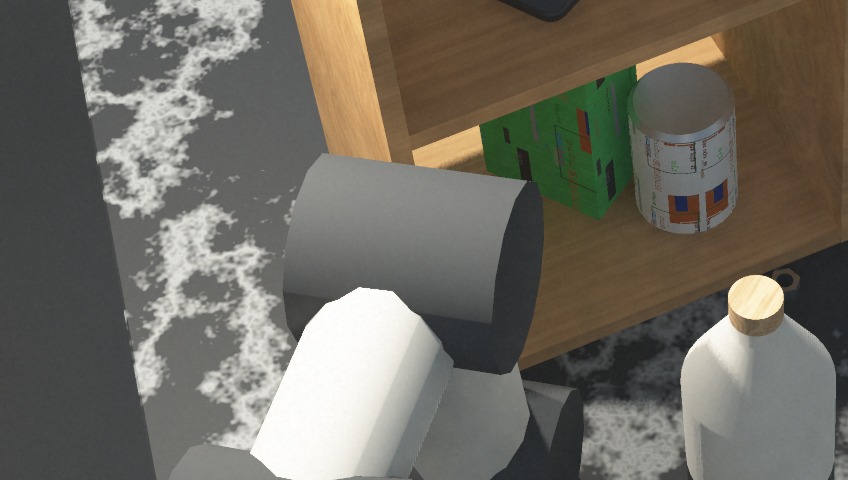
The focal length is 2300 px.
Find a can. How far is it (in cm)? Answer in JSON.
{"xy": [683, 147], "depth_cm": 157.9}
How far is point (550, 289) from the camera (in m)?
1.646
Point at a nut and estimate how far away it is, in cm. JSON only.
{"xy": [790, 279], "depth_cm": 163.5}
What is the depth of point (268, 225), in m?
1.734
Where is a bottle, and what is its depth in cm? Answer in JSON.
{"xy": [758, 394], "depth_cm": 127.6}
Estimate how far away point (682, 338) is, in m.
1.622
